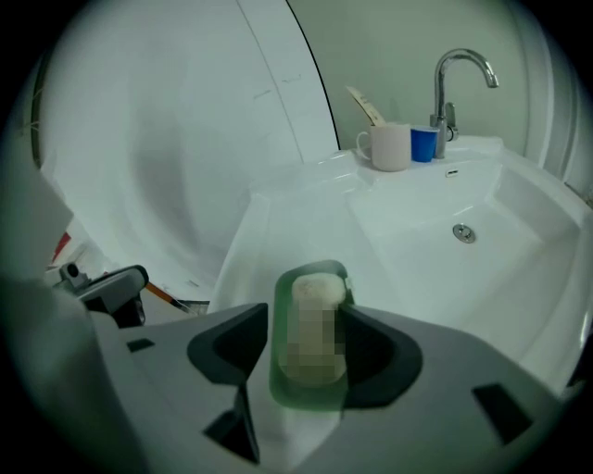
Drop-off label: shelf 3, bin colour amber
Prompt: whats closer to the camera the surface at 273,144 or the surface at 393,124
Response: The surface at 393,124, I think.

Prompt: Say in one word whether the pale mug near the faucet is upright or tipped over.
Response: Upright

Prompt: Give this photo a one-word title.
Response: Washbasin

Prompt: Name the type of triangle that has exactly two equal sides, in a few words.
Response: An isosceles triangle

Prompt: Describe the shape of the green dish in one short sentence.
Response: The green dish is a rectangle with rounded corners.

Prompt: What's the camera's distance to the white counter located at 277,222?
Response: Close to 263 mm.

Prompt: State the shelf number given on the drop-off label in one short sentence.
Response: The label gives shelf 3.

